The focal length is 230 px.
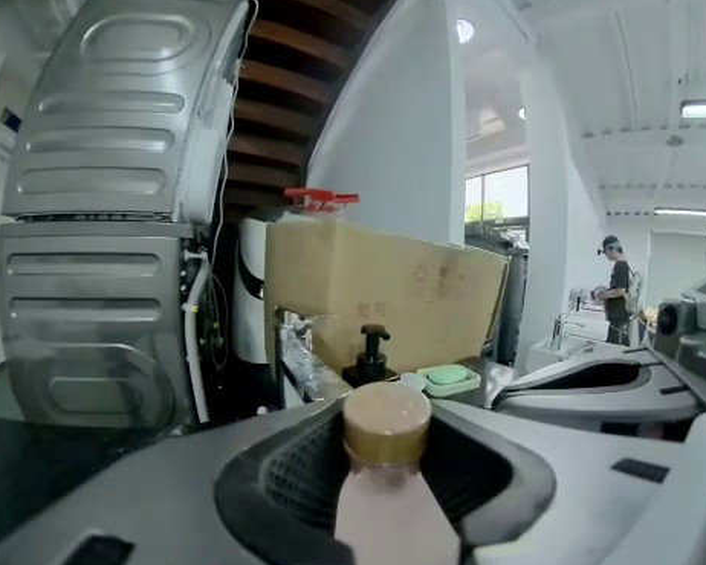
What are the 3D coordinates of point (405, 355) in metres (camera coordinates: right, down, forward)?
(0.102, 0.144, 0.434)

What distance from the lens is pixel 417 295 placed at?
0.413 metres

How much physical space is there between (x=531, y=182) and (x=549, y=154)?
21.9 cm

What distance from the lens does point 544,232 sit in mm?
1117

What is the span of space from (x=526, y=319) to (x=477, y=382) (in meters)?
1.173

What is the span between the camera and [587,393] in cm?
7.4

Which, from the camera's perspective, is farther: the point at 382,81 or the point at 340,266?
the point at 382,81

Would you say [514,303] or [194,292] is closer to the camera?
[194,292]

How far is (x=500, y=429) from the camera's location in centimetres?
5.5

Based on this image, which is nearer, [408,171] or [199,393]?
[199,393]

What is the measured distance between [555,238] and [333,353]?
145.1 centimetres

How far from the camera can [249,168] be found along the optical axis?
1814 millimetres

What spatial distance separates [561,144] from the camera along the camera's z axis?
979 millimetres

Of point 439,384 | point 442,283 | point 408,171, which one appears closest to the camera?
point 439,384

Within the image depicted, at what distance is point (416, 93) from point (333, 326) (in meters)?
1.184

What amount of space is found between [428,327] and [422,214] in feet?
1.990

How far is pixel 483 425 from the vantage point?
6.1cm

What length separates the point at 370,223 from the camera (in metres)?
1.242

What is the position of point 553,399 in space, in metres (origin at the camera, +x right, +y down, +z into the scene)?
(0.100, 0.059, 0.083)

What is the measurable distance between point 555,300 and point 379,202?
1172 millimetres

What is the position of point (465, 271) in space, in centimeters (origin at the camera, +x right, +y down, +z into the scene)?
(24.1, -2.6, 46.2)

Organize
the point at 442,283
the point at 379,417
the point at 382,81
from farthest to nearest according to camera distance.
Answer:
1. the point at 382,81
2. the point at 442,283
3. the point at 379,417

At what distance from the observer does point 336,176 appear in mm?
1656
